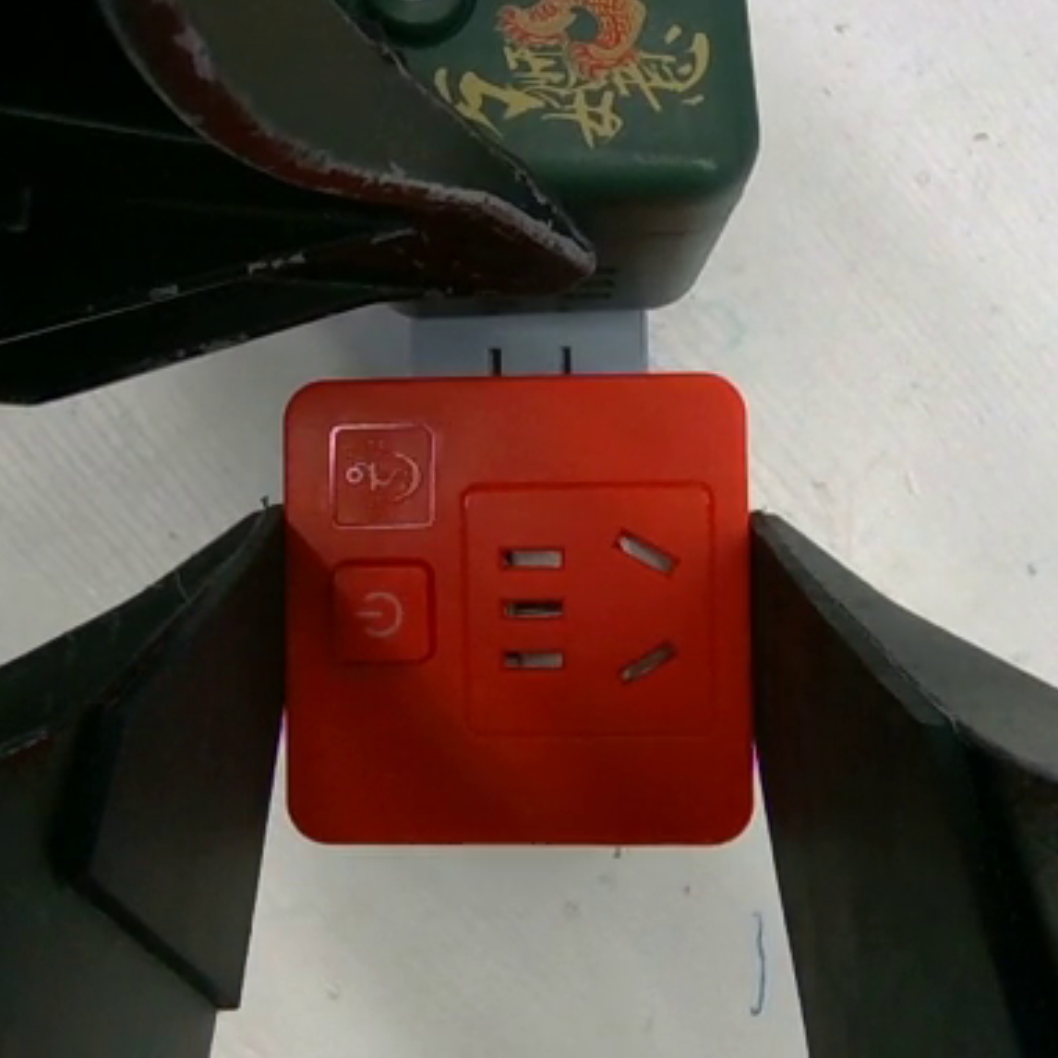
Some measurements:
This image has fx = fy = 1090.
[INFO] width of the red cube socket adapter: 5.6cm
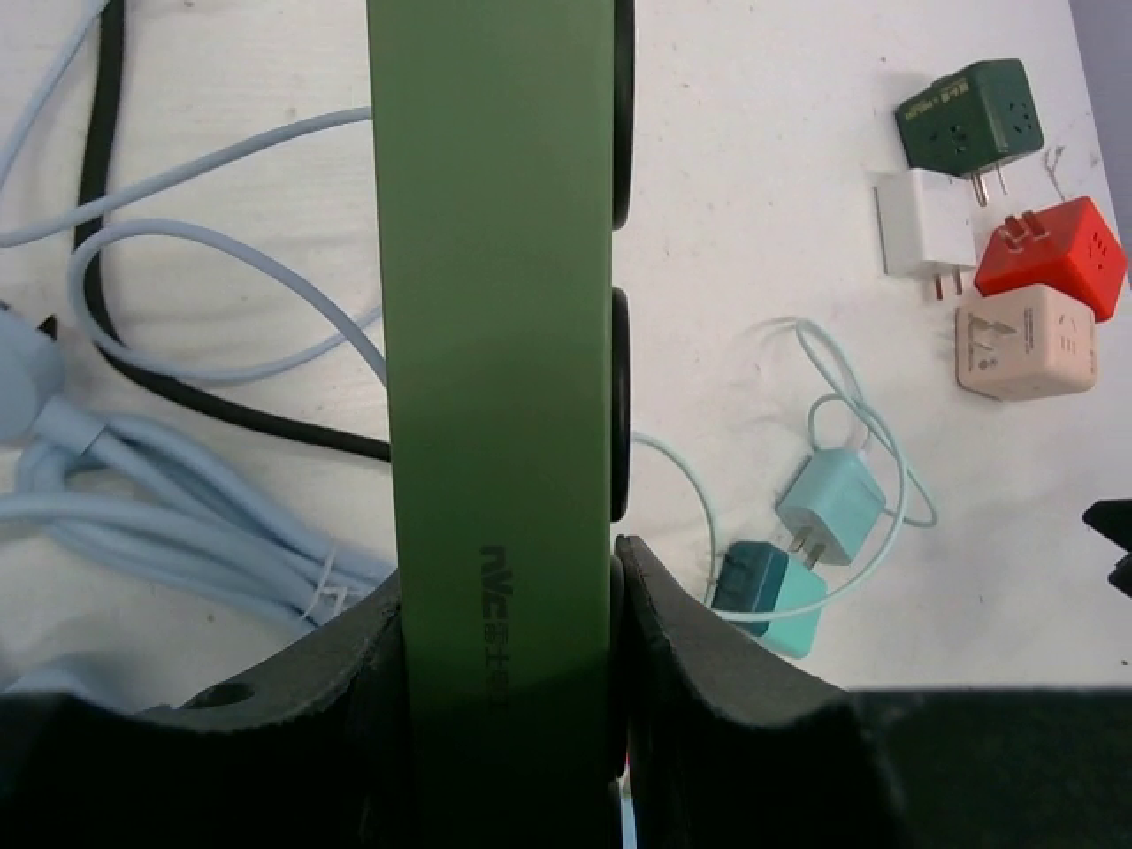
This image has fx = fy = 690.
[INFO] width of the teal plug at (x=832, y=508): 4.3cm
